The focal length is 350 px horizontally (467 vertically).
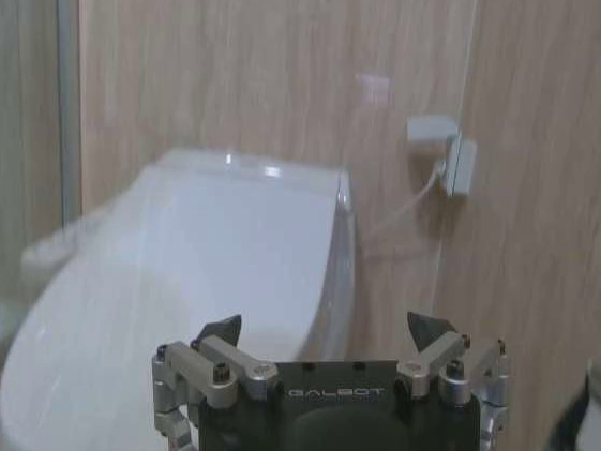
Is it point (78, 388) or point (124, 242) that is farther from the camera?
point (124, 242)

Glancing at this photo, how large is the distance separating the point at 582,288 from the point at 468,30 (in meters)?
0.64

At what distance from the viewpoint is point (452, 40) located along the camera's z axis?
855 millimetres

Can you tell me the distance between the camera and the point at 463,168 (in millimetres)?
736

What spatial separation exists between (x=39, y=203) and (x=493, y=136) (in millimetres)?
1158

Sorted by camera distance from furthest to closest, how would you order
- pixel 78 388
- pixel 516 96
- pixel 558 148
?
1. pixel 516 96
2. pixel 558 148
3. pixel 78 388

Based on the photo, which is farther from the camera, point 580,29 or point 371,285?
point 371,285

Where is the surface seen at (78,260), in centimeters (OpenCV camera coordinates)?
(-32.0, 3.8, 50.7)

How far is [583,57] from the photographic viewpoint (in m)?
0.43

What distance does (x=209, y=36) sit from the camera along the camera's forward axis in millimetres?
927

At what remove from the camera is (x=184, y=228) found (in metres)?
0.57

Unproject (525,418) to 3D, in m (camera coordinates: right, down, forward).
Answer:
(0.312, 0.201, 0.464)

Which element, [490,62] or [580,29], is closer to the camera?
[580,29]

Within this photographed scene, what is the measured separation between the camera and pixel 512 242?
0.55 m

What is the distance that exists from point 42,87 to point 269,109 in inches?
24.09

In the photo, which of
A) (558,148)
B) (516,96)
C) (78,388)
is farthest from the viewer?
(516,96)

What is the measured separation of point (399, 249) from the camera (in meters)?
0.92

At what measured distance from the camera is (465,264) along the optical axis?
736 millimetres

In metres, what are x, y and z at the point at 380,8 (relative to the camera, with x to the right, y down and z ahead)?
(0.206, -0.417, 0.866)

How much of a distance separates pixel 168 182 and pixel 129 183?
424mm

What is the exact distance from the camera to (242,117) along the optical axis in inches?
36.88

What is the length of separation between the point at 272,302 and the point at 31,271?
1.253 ft

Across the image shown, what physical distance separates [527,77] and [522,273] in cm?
25.0
